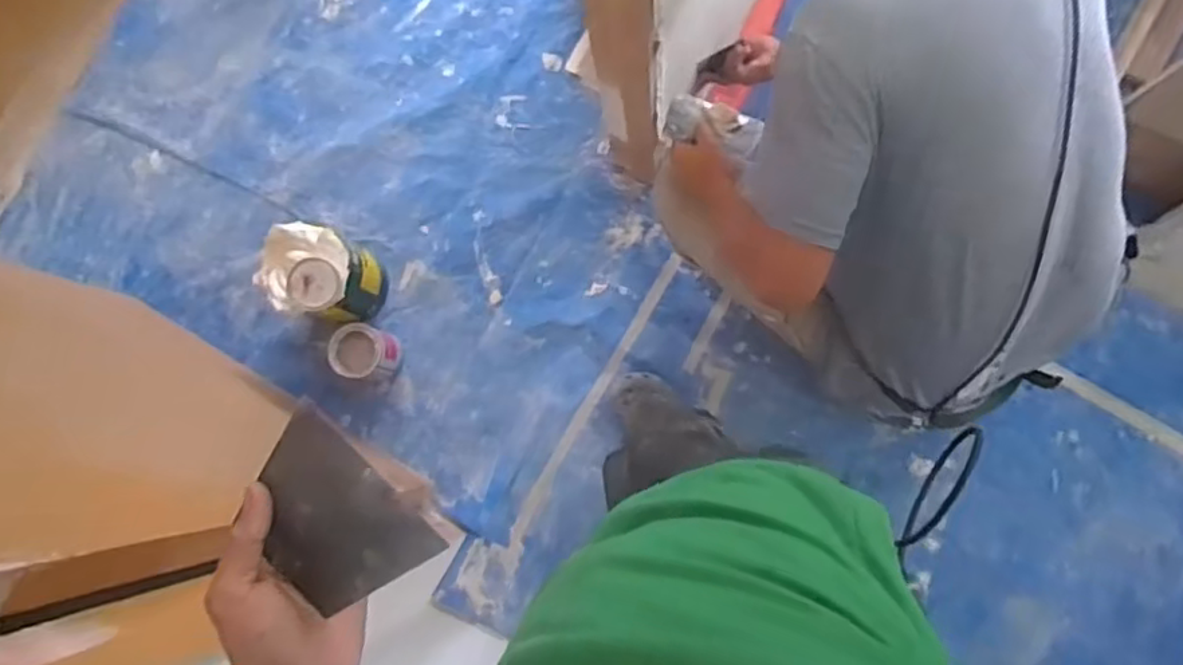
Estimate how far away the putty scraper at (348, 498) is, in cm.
42.4
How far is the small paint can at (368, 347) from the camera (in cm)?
156.1
